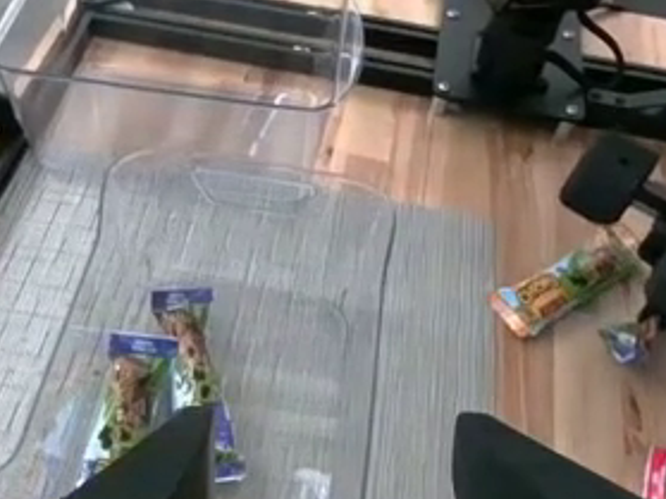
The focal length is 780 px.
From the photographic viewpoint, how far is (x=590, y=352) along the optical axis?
0.54 m

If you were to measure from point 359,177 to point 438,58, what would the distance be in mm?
151

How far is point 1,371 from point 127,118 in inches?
7.55

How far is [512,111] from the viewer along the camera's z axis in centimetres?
68.7

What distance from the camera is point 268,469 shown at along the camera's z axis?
1.485ft

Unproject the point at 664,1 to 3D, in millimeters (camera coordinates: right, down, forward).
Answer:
(1007, -752, 2503)

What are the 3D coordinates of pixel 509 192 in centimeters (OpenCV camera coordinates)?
(14.0, -4.5, 63.8)

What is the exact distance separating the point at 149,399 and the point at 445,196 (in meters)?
0.30

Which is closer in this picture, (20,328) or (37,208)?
(20,328)

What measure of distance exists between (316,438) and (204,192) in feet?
0.72

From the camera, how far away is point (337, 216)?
1.952ft

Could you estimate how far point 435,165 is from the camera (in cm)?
64.7

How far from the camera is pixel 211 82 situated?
2.227 ft

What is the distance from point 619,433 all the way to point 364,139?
30.5 centimetres

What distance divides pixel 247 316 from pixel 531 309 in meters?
0.20

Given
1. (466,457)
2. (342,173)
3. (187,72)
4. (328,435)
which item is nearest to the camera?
(466,457)

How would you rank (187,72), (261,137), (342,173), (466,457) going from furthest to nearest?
1. (187,72)
2. (342,173)
3. (261,137)
4. (466,457)

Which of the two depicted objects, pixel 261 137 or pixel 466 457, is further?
pixel 261 137

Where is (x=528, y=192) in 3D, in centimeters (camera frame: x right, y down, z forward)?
(15.6, -4.5, 64.1)

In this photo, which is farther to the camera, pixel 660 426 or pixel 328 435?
pixel 660 426

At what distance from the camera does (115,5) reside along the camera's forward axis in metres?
0.70

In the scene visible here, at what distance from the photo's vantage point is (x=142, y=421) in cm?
42.8

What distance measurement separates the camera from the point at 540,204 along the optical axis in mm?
634
